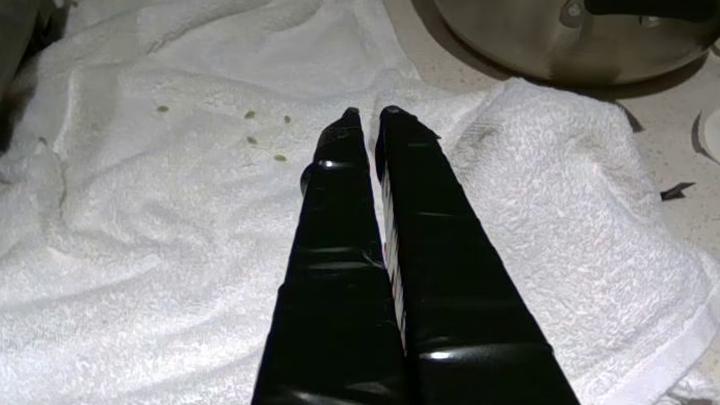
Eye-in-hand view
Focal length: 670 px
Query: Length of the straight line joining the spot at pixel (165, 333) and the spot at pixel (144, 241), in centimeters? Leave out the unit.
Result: 6.4
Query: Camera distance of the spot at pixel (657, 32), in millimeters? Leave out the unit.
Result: 447
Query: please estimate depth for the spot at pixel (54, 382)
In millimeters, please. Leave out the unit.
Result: 315
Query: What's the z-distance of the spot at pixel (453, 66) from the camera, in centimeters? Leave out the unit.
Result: 51.2
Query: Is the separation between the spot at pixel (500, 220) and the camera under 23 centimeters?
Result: No.
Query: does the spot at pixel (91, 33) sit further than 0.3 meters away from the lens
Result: Yes.
